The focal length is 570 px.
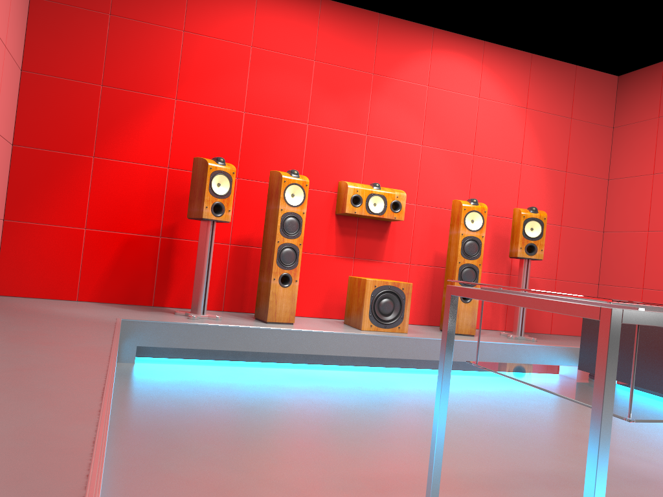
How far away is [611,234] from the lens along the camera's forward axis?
5.35 m

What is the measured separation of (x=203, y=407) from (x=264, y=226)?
1695 mm

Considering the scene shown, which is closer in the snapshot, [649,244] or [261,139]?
[261,139]

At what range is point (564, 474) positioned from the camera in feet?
7.09

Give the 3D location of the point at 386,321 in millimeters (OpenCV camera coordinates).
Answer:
(391, 518, 4050)

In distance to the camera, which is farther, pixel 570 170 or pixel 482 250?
pixel 570 170

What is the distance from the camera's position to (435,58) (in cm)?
483

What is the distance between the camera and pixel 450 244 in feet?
14.8

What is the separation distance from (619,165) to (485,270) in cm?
168

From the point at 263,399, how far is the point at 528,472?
4.13 feet

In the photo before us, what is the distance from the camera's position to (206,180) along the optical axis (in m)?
3.65

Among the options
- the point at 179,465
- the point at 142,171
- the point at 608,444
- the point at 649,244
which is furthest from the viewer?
the point at 649,244

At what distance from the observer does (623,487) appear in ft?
6.82

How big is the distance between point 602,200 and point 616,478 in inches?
150

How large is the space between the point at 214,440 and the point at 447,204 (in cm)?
329

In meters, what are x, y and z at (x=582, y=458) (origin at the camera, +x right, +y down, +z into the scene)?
(1.04, 0.87, 2.38)

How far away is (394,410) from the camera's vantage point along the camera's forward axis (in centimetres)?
285

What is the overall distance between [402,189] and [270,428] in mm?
2808

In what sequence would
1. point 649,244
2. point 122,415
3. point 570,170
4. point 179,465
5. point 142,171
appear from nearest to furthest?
point 179,465 → point 122,415 → point 142,171 → point 649,244 → point 570,170

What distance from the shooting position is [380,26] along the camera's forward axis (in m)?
4.66

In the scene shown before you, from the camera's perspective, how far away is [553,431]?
276 cm

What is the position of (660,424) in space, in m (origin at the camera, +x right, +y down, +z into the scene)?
(1.81, 0.97, 3.16)

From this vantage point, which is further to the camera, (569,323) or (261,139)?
(569,323)
